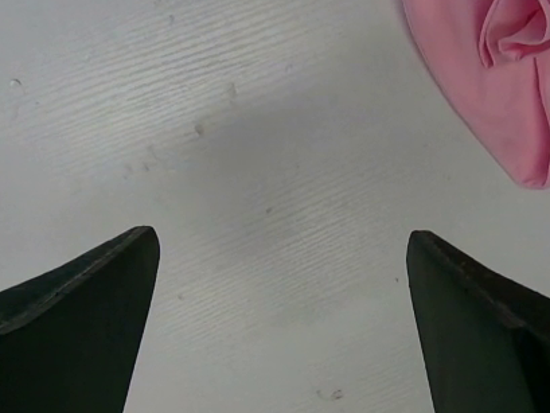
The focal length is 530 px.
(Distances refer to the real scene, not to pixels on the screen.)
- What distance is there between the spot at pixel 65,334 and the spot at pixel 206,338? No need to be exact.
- 24 cm
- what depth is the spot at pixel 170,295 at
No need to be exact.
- The camera is 32 cm from the spot at pixel 170,295.
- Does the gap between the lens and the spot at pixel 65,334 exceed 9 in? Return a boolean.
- False
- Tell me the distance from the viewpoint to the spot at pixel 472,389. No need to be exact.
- The camera is 10 cm from the spot at pixel 472,389.
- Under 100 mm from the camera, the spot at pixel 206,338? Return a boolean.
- False
